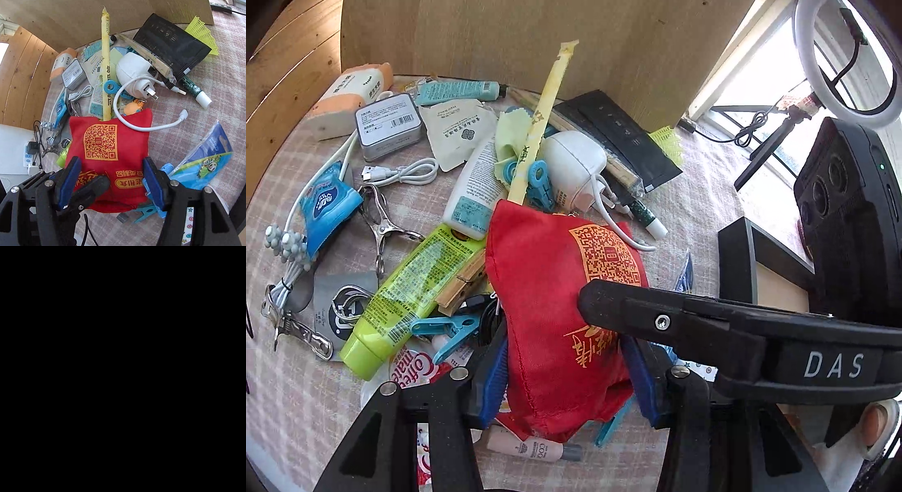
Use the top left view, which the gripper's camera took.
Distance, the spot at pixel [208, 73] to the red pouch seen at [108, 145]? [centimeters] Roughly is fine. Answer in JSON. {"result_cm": 17}
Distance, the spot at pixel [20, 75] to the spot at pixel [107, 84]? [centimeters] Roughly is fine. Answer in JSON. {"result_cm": 45}
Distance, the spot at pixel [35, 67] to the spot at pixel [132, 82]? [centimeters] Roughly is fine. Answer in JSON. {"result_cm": 48}
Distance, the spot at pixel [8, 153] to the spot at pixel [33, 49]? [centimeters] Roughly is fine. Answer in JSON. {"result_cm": 49}
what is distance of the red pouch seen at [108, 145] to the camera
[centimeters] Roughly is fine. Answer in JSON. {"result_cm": 12}
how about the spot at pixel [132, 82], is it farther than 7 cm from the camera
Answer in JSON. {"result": true}
